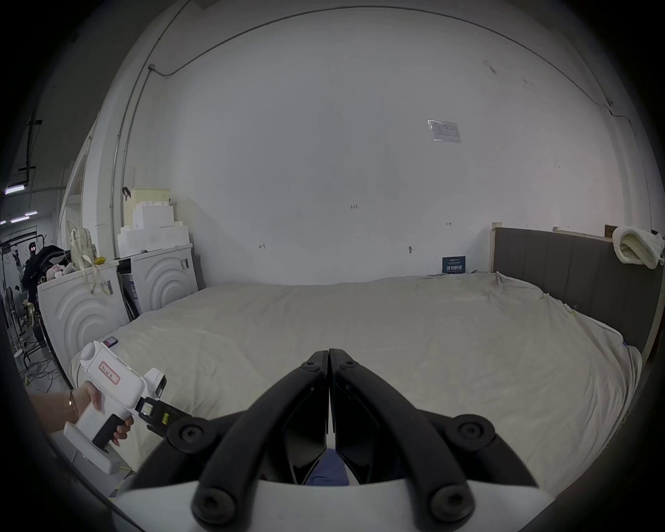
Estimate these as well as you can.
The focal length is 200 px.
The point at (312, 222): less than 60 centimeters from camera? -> No
